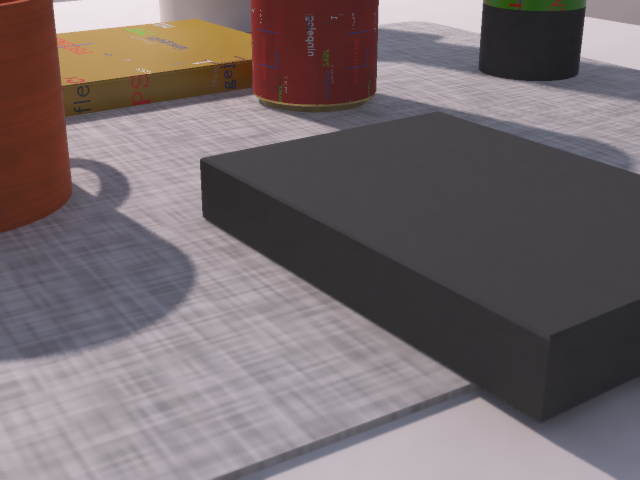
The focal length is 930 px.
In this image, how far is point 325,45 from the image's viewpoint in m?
0.456

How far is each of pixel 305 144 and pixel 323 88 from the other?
13.0 centimetres

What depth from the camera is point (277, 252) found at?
296mm

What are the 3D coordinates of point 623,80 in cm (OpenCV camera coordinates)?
(17.7, -9.3, 54.2)

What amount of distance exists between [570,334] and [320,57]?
278mm

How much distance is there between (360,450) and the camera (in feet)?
0.689

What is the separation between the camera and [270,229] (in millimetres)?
297

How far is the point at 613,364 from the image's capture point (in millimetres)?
225

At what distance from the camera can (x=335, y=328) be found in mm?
259

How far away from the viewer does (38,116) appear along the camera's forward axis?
324 mm

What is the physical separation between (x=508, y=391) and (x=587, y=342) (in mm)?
22

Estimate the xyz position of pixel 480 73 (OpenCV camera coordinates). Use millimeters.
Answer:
(96, -100, 558)

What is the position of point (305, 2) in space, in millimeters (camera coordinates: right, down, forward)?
(-7, -115, 448)

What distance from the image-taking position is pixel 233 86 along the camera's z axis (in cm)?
51.5

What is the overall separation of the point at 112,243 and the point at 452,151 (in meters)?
0.124

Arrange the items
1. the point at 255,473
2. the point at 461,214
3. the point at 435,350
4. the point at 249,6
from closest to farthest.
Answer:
the point at 255,473 → the point at 435,350 → the point at 461,214 → the point at 249,6

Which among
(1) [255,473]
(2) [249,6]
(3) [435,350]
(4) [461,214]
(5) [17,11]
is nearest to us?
(1) [255,473]

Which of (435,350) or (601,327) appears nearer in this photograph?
(601,327)

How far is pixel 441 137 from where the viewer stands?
350 millimetres

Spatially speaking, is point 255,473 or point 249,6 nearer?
point 255,473

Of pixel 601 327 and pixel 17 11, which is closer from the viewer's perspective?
pixel 601 327

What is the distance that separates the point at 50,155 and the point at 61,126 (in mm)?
15

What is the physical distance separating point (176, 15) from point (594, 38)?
0.306 m
